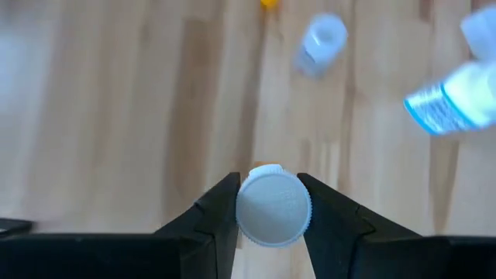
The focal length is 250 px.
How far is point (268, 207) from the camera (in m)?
0.083
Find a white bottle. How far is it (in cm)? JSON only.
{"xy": [452, 107], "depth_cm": 20.7}
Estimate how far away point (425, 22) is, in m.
0.270
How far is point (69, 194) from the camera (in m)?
0.244
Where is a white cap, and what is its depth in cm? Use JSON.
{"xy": [273, 201], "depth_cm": 8.3}
